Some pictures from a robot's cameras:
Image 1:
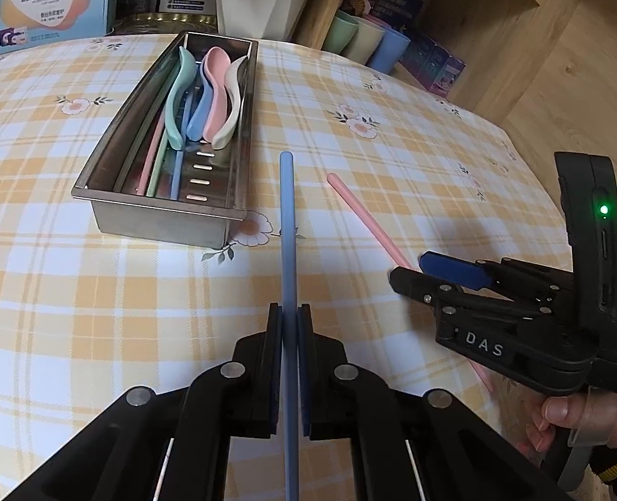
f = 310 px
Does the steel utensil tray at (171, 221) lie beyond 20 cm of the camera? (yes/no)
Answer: no
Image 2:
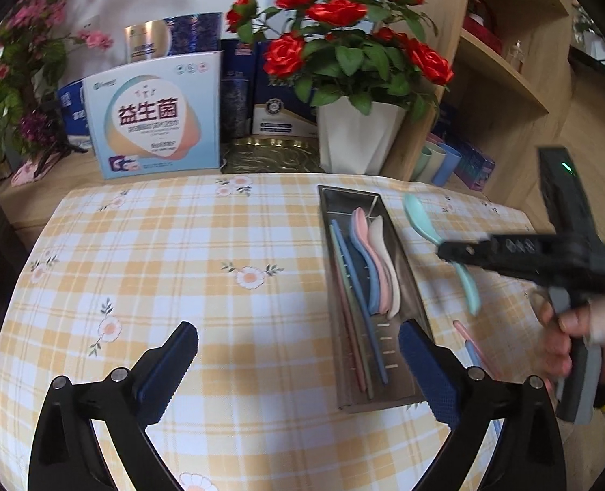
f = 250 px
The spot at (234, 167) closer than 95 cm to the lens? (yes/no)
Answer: yes
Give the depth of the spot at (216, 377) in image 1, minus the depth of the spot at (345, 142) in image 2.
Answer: -33.1 cm
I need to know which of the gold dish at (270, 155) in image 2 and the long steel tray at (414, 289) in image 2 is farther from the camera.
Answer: the gold dish
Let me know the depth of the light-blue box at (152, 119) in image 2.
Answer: 35.2 cm
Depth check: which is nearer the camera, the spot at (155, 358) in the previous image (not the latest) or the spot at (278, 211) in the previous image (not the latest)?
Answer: the spot at (155, 358) in the previous image (not the latest)
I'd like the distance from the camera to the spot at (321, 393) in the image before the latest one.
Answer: 7.6 cm
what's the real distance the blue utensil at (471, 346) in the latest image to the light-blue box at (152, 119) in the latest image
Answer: 60.7 cm
